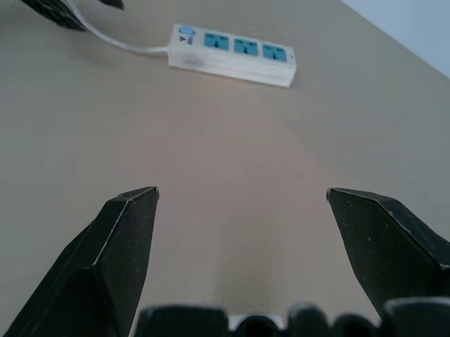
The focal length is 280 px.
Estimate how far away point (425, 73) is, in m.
0.535
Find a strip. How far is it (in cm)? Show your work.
Location: (232, 55)
Edge pixels: (169, 44), (295, 69)
Apparent span = sqrt((295 - 169)^2 + (69 - 44)^2) = 128 px
True span: about 17.9 cm
Depth = focal length * true span / apparent span = 280 * 17.9 / 128 = 39.2 cm
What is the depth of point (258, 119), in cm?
38.0
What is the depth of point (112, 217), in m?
0.069
